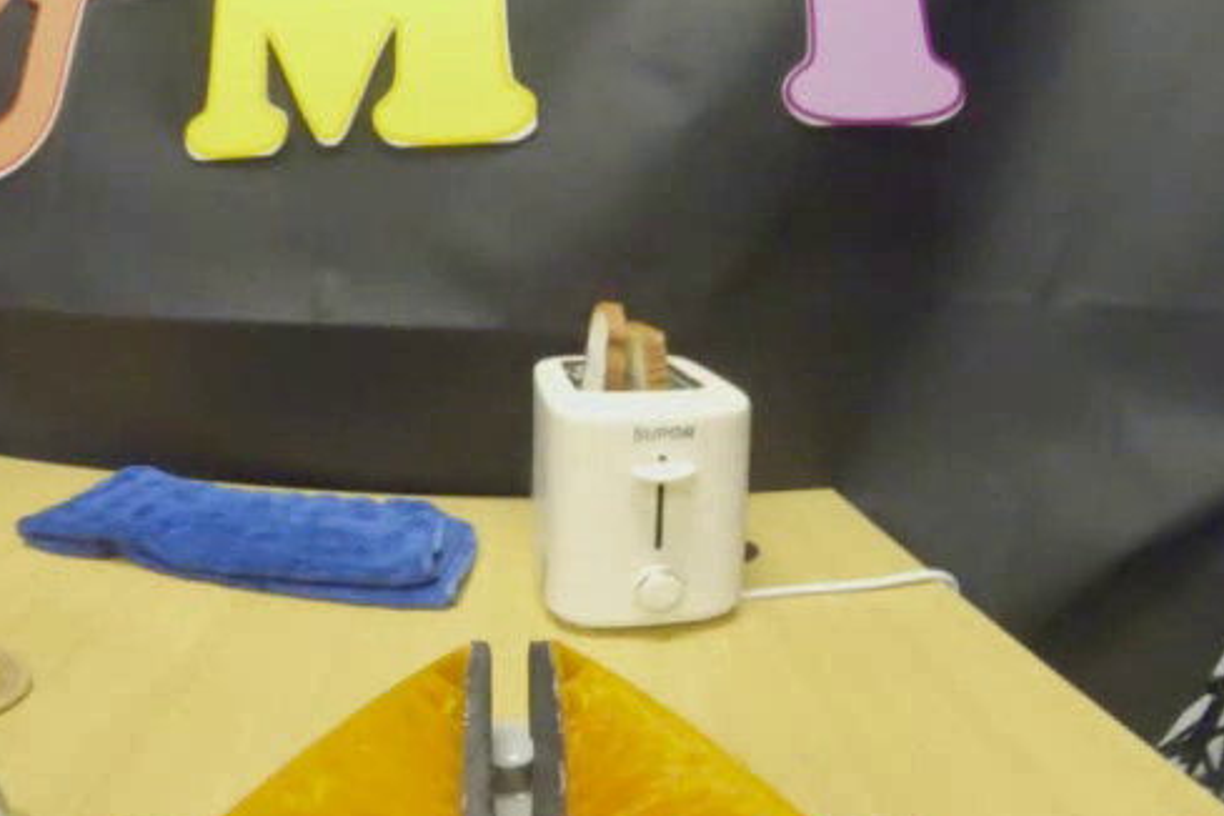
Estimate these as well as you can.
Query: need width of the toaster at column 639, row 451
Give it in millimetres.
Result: 126 mm.
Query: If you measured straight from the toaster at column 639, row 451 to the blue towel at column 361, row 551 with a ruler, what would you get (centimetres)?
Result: 23.6 cm.
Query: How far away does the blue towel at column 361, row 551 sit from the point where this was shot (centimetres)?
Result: 54.3 cm.
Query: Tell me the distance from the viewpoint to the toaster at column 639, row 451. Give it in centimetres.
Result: 43.8 cm.
